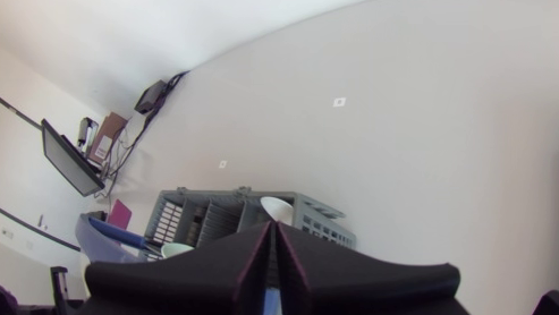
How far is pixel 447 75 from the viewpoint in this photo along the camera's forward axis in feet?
0.845

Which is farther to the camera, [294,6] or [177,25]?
[177,25]

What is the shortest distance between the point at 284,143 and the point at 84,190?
1238 mm

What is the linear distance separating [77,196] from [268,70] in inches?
103.99

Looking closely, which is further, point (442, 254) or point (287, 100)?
point (287, 100)

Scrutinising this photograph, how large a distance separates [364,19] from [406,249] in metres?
0.397

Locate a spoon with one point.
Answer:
(278, 206)

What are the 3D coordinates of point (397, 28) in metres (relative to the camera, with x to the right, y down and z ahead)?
(0.189, -0.207, 0.346)

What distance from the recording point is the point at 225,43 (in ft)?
2.417

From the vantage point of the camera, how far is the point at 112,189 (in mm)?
938

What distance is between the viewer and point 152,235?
0.281 metres

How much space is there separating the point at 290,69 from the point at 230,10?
298mm

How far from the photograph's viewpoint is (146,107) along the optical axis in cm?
101.9

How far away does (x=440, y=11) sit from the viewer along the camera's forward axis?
0.302 metres

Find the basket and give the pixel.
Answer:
(208,214)

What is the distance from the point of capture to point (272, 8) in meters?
0.555

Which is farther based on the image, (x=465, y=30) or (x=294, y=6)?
(x=294, y=6)

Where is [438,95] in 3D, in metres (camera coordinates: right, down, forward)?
(0.187, -0.073, 0.256)

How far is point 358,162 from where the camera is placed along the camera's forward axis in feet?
0.945
